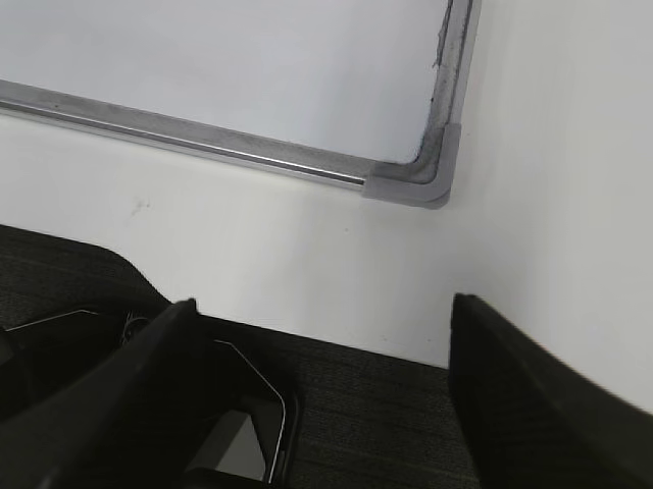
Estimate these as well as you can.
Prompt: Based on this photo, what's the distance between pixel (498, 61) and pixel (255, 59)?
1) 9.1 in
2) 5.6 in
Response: 2

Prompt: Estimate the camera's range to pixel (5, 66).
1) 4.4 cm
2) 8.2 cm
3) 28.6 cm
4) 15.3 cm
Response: 3

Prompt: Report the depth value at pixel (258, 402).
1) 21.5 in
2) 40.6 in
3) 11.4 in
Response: 2

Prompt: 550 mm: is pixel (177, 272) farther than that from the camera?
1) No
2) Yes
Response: 1

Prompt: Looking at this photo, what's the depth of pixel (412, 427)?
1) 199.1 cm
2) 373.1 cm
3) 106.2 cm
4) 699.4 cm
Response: 3

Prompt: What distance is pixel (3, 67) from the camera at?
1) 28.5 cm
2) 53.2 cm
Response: 1

